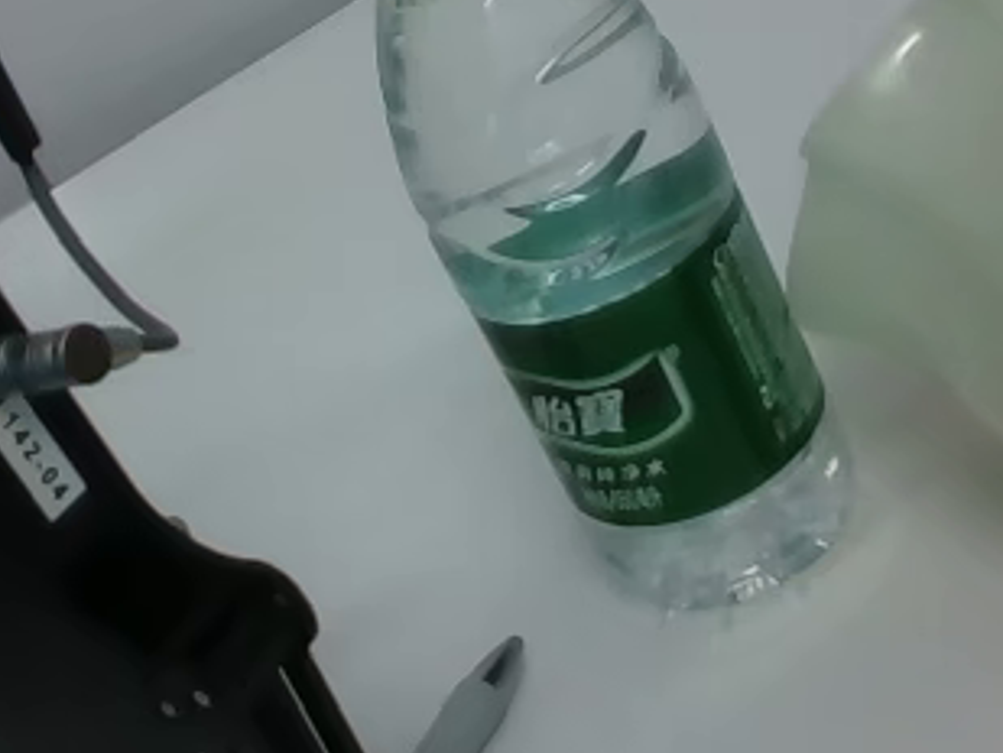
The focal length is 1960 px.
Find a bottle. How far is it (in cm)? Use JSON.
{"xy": [595, 264], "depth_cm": 36.9}
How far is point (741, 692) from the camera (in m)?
0.393
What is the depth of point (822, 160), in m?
0.432
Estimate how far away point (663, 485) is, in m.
0.394
